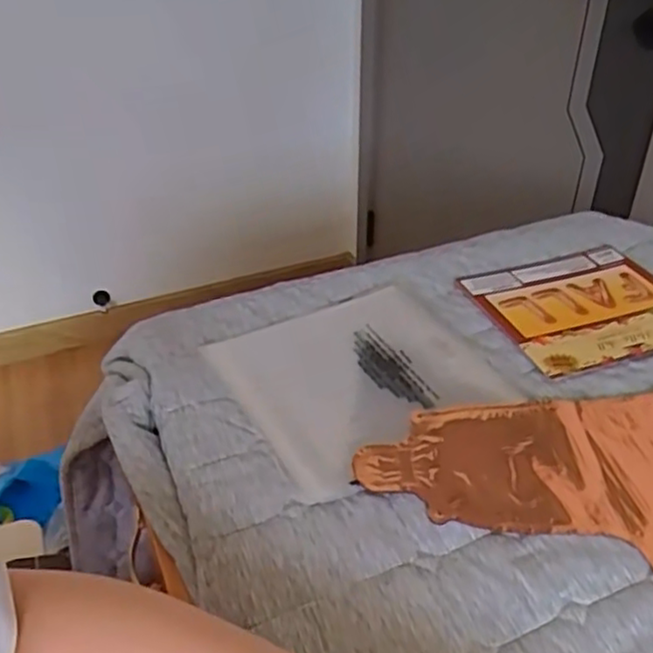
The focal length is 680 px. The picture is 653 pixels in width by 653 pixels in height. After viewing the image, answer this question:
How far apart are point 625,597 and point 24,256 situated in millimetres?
1527

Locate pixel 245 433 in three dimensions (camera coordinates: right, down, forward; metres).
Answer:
(-0.062, 0.081, 0.517)

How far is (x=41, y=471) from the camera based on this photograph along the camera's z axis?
50.17 inches

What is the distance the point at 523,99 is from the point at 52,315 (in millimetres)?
1263

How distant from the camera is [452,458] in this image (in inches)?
19.11

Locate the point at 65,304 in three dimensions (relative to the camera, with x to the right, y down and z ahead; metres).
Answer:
(-0.651, -0.055, 1.708)

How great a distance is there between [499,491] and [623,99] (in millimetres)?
822

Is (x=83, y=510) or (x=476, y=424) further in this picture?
(x=83, y=510)

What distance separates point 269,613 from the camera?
40.3cm

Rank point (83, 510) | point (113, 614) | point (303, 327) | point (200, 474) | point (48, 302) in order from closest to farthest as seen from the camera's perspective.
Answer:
point (113, 614) < point (200, 474) < point (303, 327) < point (83, 510) < point (48, 302)

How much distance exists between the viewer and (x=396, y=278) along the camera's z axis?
67.5 cm

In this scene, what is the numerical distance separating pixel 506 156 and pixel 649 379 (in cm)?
131.5

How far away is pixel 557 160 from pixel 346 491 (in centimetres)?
149.2

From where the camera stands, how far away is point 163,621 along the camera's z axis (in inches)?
13.06

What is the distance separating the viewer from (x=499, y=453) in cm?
48.7

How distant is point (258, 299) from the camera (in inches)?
25.71

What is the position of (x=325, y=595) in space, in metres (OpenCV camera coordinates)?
(0.000, 0.162, 0.407)

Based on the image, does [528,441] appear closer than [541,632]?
No

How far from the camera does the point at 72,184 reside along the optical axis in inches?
55.21

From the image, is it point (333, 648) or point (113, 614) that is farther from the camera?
point (333, 648)

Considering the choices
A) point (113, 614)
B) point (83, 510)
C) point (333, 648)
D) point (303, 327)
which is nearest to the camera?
point (113, 614)

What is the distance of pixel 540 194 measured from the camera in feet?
5.950

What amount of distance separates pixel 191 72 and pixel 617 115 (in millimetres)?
661
